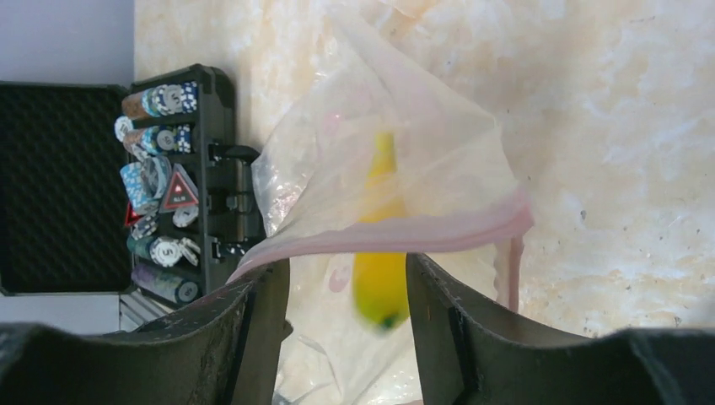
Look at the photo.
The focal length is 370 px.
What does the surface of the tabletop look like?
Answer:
It has a mottled cream and tan pattern, like stone or marble.
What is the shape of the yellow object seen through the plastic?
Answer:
Long, with a narrower top end
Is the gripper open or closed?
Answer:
The gripper is open, with a gap between its two black fingers.
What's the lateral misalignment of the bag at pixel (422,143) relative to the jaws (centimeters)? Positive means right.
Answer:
+6.1
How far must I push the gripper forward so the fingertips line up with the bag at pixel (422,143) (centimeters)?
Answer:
16.9
